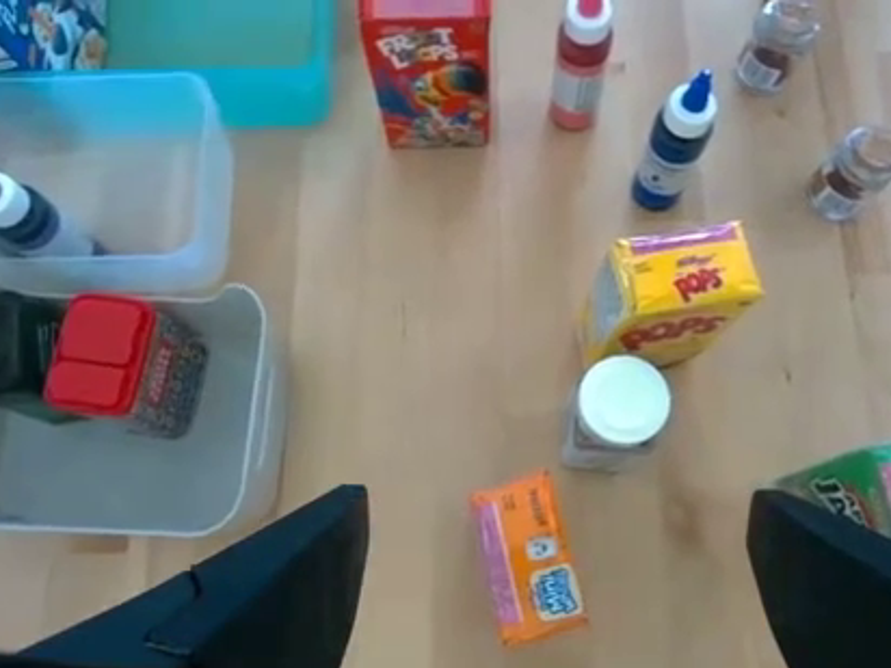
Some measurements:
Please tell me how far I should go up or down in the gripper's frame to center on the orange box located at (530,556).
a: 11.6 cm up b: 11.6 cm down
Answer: b
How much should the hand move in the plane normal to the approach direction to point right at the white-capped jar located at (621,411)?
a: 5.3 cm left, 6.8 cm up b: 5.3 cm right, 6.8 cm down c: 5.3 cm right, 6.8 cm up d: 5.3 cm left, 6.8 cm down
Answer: b
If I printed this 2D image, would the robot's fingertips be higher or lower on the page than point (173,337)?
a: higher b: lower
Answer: b
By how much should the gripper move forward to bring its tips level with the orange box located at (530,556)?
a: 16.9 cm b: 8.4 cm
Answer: a
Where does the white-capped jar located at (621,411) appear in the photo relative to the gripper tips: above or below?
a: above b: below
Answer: a
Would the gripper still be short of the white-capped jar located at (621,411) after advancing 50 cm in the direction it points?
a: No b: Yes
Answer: a
